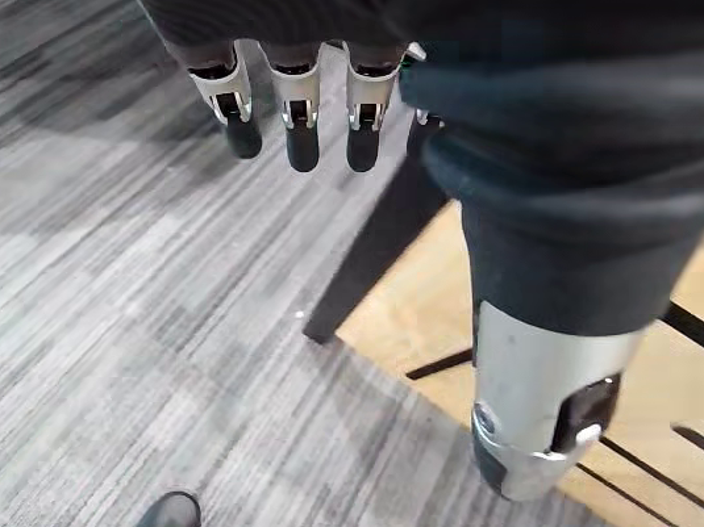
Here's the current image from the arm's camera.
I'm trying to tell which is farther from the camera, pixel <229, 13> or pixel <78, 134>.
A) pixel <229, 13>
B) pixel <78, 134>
B
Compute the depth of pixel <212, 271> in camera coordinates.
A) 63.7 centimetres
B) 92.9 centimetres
A
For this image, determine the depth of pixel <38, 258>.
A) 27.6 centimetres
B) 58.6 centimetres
B
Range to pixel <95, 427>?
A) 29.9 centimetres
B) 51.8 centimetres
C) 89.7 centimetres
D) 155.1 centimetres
B
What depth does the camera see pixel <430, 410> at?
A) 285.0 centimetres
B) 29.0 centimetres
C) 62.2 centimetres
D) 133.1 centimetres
C
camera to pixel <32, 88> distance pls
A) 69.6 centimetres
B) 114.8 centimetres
A
